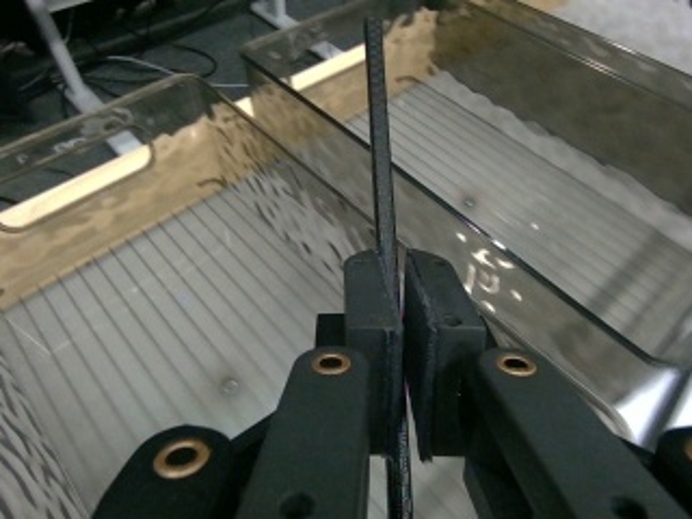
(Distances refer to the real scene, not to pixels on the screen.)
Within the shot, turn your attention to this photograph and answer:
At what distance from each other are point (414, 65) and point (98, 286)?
27.7 cm

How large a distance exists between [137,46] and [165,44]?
0.296 ft

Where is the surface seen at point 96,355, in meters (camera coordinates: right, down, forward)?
(-0.124, 0.048, 0.234)

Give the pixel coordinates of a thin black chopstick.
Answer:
(379, 163)

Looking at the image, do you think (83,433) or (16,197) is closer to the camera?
(83,433)

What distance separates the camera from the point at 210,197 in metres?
0.297

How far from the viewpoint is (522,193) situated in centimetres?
30.6

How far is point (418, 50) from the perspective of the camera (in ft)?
1.192

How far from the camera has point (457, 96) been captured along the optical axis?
362 millimetres

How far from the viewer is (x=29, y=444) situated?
0.188 m

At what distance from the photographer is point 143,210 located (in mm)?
281

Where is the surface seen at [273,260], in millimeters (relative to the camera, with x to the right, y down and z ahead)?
(-41, 1, 269)

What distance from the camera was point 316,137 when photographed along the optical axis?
0.247 metres

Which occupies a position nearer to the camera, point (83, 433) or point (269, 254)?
point (83, 433)

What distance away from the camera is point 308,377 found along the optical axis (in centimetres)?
6.7

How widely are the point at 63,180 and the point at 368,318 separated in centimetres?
24.8

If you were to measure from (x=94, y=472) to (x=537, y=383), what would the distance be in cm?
20.7

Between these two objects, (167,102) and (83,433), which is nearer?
(83,433)
